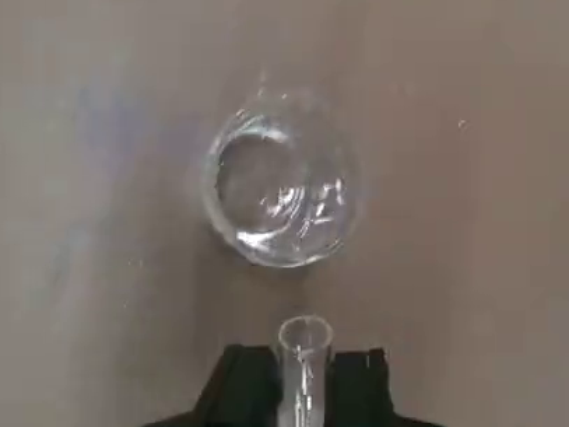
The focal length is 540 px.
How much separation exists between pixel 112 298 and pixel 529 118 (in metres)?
0.312

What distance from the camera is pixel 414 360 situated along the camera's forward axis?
37.2cm

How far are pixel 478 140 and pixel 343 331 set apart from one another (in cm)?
16.6

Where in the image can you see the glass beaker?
(281, 193)

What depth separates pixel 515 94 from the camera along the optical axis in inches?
15.05

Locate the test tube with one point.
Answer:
[305,339]

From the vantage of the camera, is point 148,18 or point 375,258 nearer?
point 148,18

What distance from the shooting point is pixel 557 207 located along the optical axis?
0.394 metres

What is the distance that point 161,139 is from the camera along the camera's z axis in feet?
1.085

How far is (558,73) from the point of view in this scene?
0.390 meters

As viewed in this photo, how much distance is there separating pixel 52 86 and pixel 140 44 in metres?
0.054

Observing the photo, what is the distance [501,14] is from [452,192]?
0.136 metres

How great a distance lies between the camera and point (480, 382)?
1.263 ft

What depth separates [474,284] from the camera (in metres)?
0.381

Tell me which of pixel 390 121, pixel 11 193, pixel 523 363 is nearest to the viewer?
pixel 11 193

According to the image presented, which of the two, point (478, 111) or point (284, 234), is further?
point (478, 111)

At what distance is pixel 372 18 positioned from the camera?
356 millimetres

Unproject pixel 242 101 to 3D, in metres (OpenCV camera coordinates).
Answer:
(-0.025, -0.070, 0.340)

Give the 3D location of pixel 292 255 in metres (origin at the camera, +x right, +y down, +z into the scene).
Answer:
(0.006, 0.027, 0.351)
